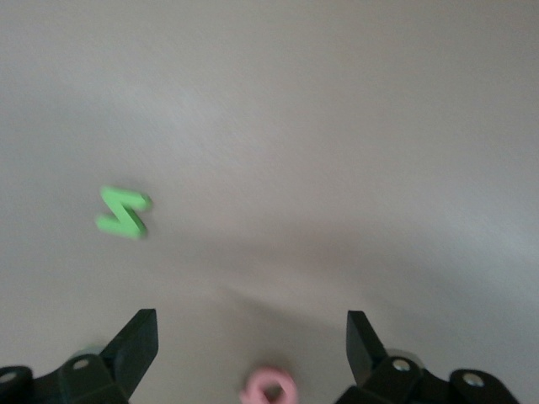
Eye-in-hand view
Prompt: Robot, is the green zigzag letter at [123, 211] under 0.3 m from your finger tips? Yes or no?
Response: Yes.

